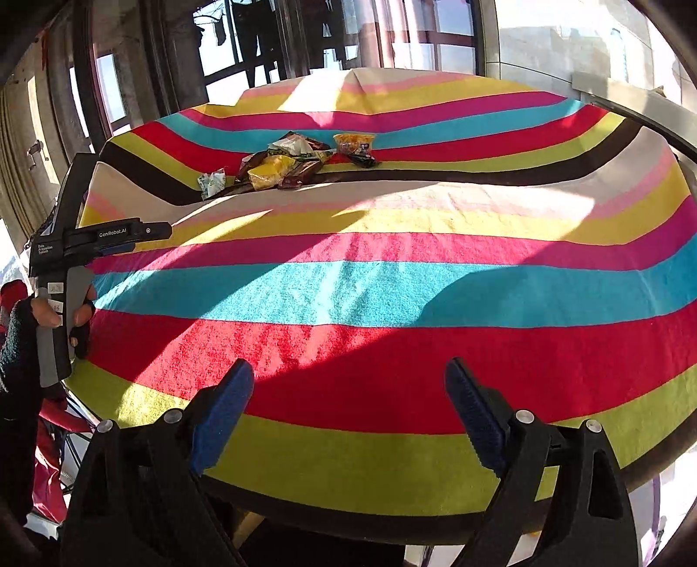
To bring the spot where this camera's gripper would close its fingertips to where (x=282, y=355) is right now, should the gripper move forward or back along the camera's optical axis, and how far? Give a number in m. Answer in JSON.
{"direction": "forward", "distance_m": 0.033}

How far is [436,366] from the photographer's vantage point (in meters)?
0.14

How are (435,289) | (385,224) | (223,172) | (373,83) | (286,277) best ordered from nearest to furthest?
(435,289)
(286,277)
(385,224)
(223,172)
(373,83)

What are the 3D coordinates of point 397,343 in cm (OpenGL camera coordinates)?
(2.9, -3.2, -15.9)

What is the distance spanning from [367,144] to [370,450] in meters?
0.44

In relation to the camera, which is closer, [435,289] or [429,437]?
[429,437]

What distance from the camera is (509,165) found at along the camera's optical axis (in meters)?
0.33

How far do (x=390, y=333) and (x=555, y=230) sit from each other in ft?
0.75

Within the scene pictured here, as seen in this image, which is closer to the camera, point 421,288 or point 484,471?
point 484,471

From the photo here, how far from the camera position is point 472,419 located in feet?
0.26

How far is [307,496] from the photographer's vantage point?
10.0 centimetres

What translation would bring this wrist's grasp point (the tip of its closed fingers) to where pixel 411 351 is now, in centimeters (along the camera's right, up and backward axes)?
(3.6, 0.0, -2.4)

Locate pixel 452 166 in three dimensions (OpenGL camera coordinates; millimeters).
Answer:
(159, 192, -363)

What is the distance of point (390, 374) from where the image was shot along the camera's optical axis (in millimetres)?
145

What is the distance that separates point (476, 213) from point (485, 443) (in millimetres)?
249

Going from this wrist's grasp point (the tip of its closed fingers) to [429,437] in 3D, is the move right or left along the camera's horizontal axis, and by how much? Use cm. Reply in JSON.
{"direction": "right", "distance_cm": 3.9}

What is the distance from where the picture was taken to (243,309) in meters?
0.19

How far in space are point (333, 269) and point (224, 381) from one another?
140 millimetres

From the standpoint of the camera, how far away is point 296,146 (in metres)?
0.40

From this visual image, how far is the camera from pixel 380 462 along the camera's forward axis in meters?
0.11

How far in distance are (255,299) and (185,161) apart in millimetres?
404

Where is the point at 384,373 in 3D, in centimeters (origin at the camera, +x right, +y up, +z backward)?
(1.9, -4.7, -14.6)

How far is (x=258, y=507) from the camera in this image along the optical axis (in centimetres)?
9.6

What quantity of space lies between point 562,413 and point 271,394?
0.564 ft

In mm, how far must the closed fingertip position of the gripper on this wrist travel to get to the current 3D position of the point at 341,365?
25

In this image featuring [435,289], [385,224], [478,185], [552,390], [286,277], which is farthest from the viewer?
[478,185]

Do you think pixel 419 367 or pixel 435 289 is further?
pixel 435 289
